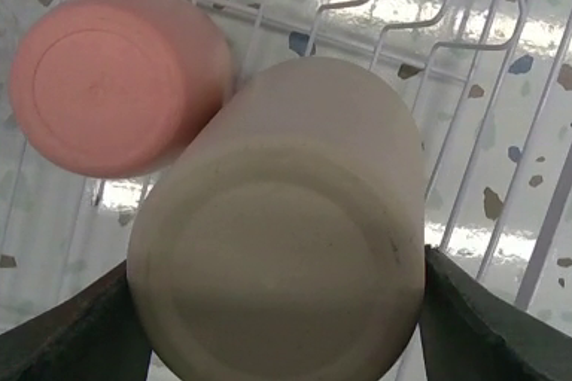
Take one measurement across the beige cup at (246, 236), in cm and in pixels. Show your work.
Real span ~ 5.8 cm
Opposite edges: (131, 238), (421, 234)
Span in the image = sqrt((421 - 131)**2 + (238 - 234)**2) = 290 px
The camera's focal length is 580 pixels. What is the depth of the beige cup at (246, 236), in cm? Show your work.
Distance from the camera = focal length * real span / span in the image = 580 * 5.8 / 290 = 11.6 cm
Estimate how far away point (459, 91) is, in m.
0.317
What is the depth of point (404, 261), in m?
0.112
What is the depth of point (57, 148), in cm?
17.4
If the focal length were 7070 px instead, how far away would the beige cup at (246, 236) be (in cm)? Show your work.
Distance from the camera = focal length * real span / span in the image = 7070 * 5.8 / 290 = 141.4 cm
